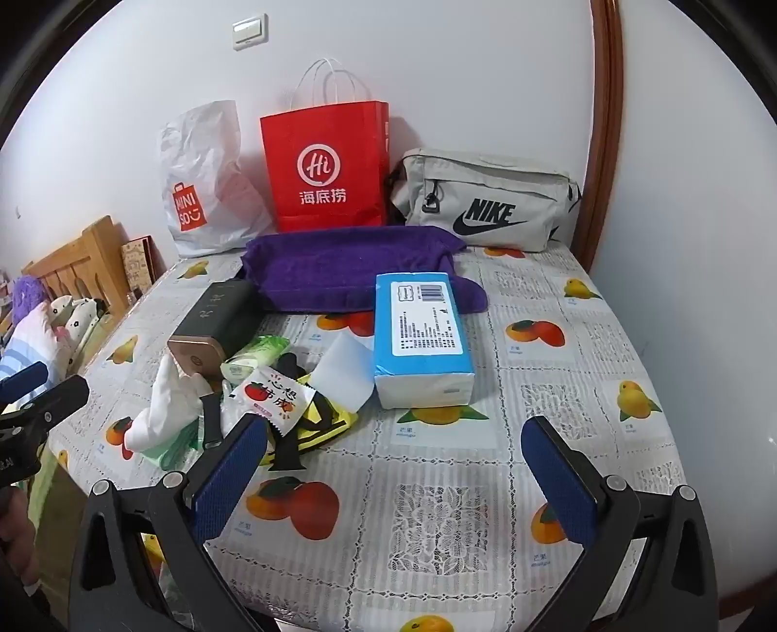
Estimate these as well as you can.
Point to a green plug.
This image doesn't seem to have a green plug in it.

snack packet visible? Answer yes or no.
Yes.

